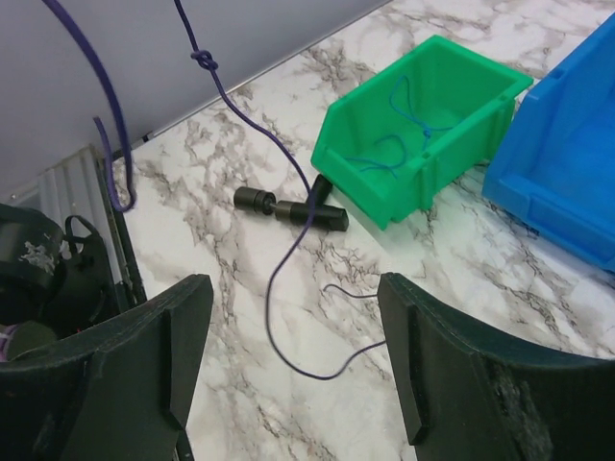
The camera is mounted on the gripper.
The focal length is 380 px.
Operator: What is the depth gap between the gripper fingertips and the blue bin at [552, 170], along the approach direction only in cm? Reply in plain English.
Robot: In the pointing direction, the distance still to close between the jaws and the blue bin at [552, 170] is 19.4 cm.
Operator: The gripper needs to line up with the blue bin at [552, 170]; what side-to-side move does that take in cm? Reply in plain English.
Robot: The side-to-side move that centers the gripper on the blue bin at [552, 170] is 24.0 cm right.
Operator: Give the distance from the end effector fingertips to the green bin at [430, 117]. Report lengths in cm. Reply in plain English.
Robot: Distance from the claw tips to the green bin at [430, 117] is estimated at 35.6 cm.
